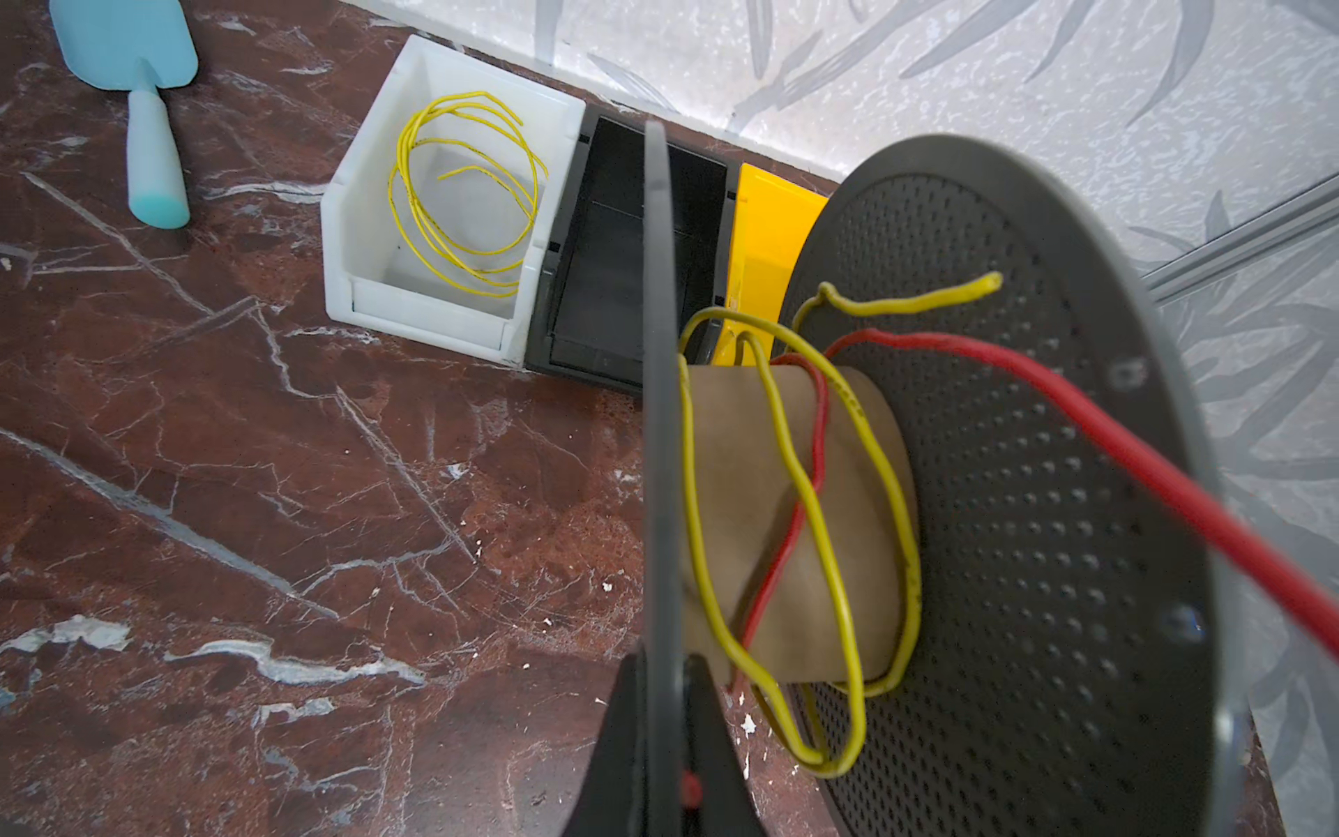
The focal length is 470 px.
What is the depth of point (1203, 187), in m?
0.519
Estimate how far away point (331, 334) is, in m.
0.318
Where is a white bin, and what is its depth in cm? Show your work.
Pixel: (383, 291)
Edge pixels: (407, 337), (478, 61)
Size in the image = √((478 - 407)² + (337 - 61)²) = 285 px
Physical size ≈ 18.5 cm
Depth = focal length · physical size / size in the image = 470 · 18.5 / 285 = 30.5 cm
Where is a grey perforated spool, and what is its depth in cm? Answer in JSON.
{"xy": [1057, 722], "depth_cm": 7.7}
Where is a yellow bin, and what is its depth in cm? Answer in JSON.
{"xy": [778, 207], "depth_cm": 38.7}
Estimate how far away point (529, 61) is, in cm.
46.8
